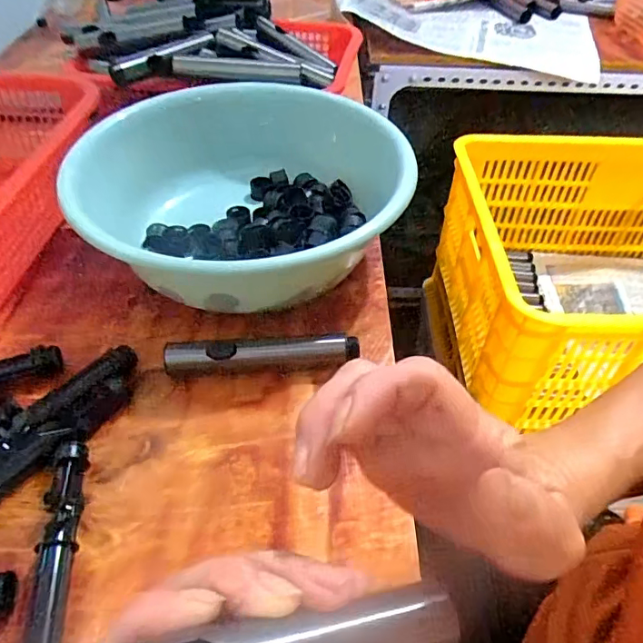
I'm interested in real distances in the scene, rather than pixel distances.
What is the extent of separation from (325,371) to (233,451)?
0.09 metres

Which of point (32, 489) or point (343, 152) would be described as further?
point (343, 152)

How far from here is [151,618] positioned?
14.9 cm

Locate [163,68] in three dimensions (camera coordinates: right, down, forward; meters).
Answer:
(-0.174, -0.278, 0.559)

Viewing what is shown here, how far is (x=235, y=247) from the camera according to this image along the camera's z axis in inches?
18.32

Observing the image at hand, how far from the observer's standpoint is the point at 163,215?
1.769 ft

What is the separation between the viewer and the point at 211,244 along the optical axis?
1.547 feet

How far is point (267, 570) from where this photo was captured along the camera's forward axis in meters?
0.17

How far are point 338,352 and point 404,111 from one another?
705mm

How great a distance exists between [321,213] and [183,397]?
0.730ft

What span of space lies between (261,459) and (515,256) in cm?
73.3

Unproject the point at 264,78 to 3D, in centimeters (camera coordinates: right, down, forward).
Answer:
(-6.2, -26.5, 55.5)

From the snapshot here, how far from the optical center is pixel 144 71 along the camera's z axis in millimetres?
548

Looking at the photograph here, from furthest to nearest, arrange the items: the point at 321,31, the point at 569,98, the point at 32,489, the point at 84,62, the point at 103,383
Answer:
1. the point at 569,98
2. the point at 321,31
3. the point at 84,62
4. the point at 103,383
5. the point at 32,489

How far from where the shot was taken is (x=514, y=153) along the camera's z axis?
32.35 inches

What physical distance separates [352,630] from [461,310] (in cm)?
65.9

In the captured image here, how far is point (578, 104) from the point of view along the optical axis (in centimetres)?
96.1

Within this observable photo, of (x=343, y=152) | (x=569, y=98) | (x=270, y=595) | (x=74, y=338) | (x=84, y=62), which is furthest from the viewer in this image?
(x=569, y=98)

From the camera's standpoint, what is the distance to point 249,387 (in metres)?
0.40

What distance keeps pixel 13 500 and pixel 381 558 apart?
0.24m

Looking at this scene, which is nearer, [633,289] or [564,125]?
[633,289]

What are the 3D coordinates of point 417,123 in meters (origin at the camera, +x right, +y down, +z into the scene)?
(0.182, -0.375, 0.966)
